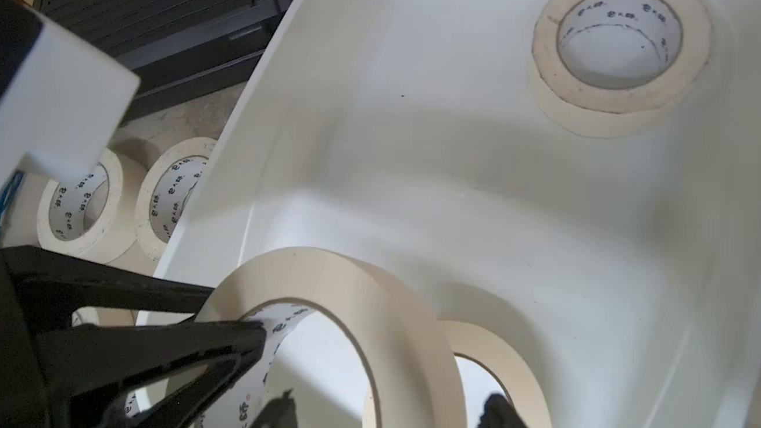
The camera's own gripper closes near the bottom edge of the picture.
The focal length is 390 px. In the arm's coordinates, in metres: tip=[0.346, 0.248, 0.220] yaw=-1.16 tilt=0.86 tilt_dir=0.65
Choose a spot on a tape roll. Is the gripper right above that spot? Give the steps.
Tape roll: at (620, 54)
Spot straight below the gripper: (409, 406)
Offset right in the image ≈ 0.141 m
Offset up in the image ≈ 0.226 m
Image right, in the arm's axes = (cos(yaw), sin(yaw)) = (cos(-1.16), sin(-1.16)) = (0.399, -0.917)
Image up, in the arm's axes = (-sin(yaw), cos(yaw)) = (0.917, 0.399)
Move = offset right · image right + offset up · image up = 0.141 · (0.399, -0.917) + 0.226 · (0.917, 0.399) = (0.264, -0.039) m
Target = tip + move = (0.346, 0.248) + (0.264, -0.039) = (0.610, 0.209) m
Distance to move = √(0.264² + (-0.039)²) = 0.267 m
Lined up (within 0.02 m)? 0.267 ≥ 0.02, so no
